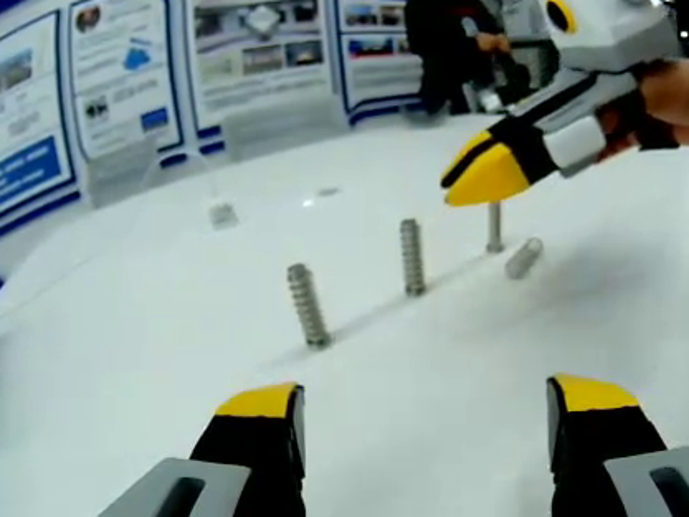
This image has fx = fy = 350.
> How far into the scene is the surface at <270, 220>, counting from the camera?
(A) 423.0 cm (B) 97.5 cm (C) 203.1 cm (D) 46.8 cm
D
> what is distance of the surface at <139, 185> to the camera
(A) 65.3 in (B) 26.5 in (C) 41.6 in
A
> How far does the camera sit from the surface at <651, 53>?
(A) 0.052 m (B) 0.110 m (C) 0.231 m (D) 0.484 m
B
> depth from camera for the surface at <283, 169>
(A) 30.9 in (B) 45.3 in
A
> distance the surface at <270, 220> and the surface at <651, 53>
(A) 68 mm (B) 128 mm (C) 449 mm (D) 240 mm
C
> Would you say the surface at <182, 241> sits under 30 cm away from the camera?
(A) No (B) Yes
A
